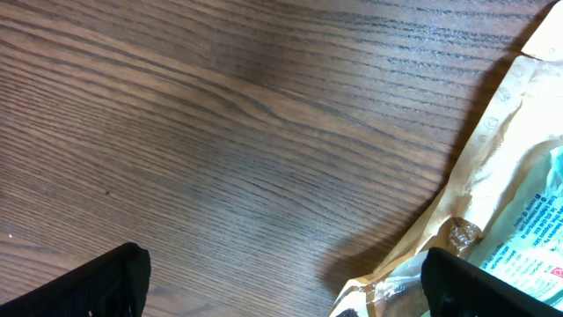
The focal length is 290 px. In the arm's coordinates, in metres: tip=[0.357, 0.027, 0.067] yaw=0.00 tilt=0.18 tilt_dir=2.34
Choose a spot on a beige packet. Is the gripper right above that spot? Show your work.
Beige packet: pixel (519, 130)
Going straight down, the gripper lands at: (297, 177)
Error right in the image ≈ 0.100 m
Error up in the image ≈ 0.035 m
Image right, in the arm's axes = (cos(yaw), sin(yaw)) = (cos(0.00), sin(0.00)) = (1.000, 0.000)
Image up, in the arm's axes = (-sin(yaw), cos(yaw)) = (0.000, 1.000)
Move = error right × image right + error up × image up = 0.100 × (1.000, 0.000) + 0.035 × (0.000, 1.000) = (0.100, 0.035) m
Target = tip + move = (0.357, 0.027) + (0.100, 0.035) = (0.457, 0.062) m
Distance to move = √(0.100² + 0.035²) = 0.106 m
Lined up (within 0.02 m)? 0.106 ≥ 0.02, so no
